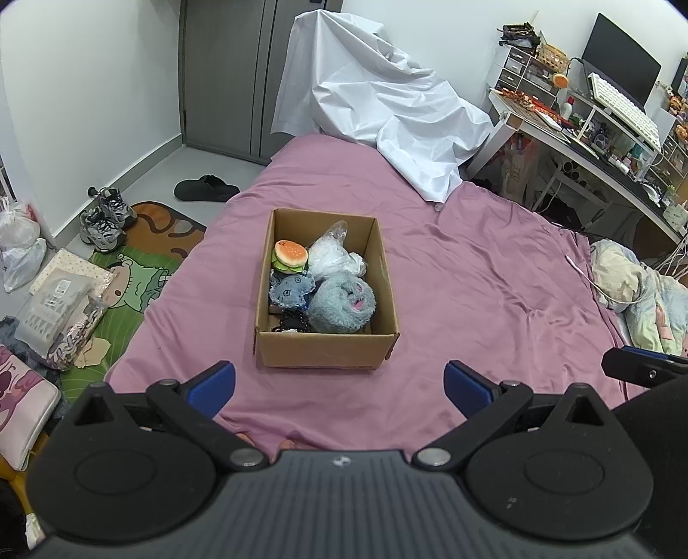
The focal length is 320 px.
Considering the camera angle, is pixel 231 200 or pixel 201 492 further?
pixel 231 200

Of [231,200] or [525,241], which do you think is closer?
[231,200]

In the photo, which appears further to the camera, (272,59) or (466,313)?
(272,59)

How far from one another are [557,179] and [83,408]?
132.9 cm

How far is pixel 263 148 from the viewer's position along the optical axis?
1449 mm

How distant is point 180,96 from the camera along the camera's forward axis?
51.39 inches

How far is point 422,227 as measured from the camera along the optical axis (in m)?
0.618

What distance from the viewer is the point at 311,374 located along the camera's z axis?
1.322 feet

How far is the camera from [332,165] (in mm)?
708

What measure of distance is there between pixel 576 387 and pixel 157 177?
1.669 meters

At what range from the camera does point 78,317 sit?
2.482 ft

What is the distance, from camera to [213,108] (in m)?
1.344

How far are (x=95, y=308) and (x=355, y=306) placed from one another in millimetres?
907

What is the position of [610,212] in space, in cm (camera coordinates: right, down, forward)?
(128.9, -35.6, 108.4)

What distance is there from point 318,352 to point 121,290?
2.979ft

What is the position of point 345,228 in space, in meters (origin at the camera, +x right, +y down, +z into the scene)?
(0.007, -0.085, 0.464)

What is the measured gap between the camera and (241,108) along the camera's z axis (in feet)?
4.298

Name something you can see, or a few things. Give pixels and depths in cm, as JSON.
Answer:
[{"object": "cardboard box", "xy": [327, 348], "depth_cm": 35.2}]
